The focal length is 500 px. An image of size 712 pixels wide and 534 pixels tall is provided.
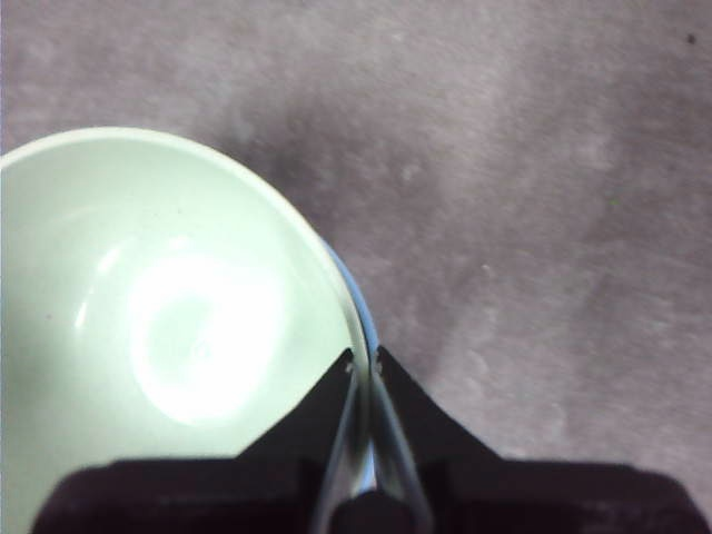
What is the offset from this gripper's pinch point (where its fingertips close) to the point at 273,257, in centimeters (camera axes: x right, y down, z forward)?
(-2.9, -2.8, 2.8)

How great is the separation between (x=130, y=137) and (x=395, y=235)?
0.346 ft

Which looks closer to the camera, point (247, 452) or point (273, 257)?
point (247, 452)

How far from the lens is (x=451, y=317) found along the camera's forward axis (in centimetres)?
19.5

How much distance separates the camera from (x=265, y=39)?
21.7cm

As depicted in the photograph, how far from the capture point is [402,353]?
7.72 inches

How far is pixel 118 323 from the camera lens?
16.8cm

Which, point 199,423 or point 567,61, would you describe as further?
point 567,61

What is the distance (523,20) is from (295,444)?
0.630ft

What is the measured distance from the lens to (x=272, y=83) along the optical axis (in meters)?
0.214

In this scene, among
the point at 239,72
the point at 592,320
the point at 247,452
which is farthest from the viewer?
the point at 239,72

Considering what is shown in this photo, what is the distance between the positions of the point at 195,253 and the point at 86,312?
0.040 m

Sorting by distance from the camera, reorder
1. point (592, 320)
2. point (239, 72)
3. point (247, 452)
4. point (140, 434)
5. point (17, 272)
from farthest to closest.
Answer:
point (239, 72), point (592, 320), point (140, 434), point (17, 272), point (247, 452)

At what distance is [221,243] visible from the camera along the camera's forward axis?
0.163m

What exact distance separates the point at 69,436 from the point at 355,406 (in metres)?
0.104

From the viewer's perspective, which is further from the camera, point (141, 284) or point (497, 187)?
point (497, 187)

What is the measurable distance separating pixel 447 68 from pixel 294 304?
117 mm

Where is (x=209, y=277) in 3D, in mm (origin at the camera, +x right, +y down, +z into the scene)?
(-52, 4, 170)

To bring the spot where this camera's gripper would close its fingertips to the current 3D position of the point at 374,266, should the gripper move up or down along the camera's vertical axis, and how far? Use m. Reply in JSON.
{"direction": "up", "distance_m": 0.025}

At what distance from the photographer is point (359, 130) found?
0.208 metres

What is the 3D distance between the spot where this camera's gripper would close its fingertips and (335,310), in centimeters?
2.0

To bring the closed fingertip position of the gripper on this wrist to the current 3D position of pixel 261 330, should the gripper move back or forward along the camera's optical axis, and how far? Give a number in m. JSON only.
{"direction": "forward", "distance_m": 0.038}

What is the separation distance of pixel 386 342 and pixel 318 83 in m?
0.111

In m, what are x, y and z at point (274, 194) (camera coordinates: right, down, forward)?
(-0.022, -0.017, 0.121)

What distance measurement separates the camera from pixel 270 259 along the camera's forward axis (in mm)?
163

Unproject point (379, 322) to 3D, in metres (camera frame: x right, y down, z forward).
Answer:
(0.006, 0.023, 0.199)

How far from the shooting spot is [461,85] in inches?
8.05
